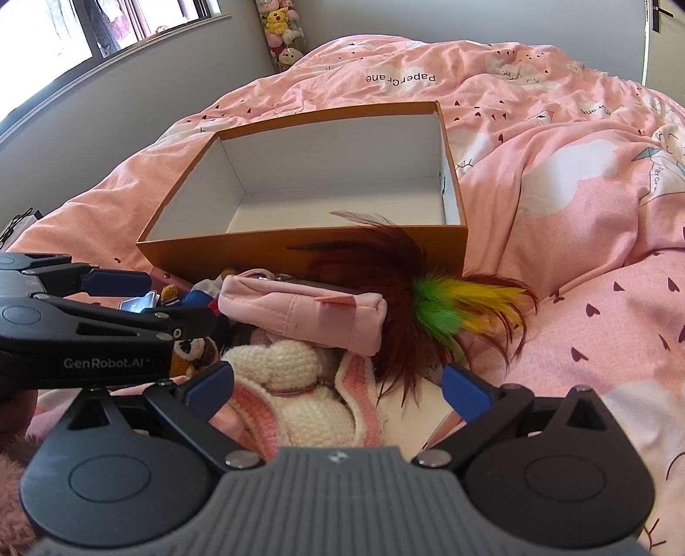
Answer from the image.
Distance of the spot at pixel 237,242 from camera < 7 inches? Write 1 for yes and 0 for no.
0

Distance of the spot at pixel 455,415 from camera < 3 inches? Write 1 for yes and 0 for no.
0

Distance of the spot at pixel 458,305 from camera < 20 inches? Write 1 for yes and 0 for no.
1

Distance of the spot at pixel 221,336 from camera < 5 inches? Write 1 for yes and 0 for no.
0

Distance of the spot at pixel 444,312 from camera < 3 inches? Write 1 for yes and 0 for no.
0

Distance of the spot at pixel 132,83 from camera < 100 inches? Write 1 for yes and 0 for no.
1

